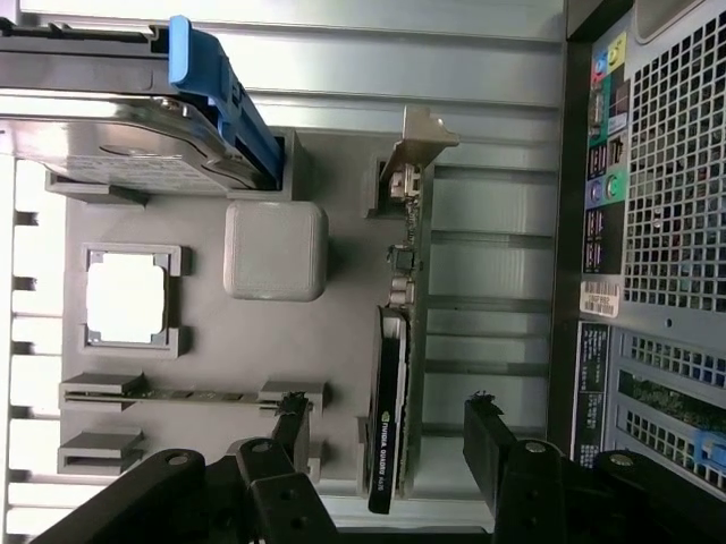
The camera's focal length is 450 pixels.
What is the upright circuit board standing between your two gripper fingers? A graphics card
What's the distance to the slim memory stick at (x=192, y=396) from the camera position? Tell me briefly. Around 25.7 cm.
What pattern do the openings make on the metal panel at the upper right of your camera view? A grid of small holes
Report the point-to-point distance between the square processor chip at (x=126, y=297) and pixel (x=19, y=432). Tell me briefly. roughly 12.1 cm
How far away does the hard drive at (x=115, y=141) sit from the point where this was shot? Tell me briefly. Looks like 14.3 cm.
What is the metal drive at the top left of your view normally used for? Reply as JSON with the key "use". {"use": "storing computer data"}
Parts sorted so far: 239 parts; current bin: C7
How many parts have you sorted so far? I have sorted 239 parts so far.
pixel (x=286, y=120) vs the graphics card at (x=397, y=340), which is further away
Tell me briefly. pixel (x=286, y=120)
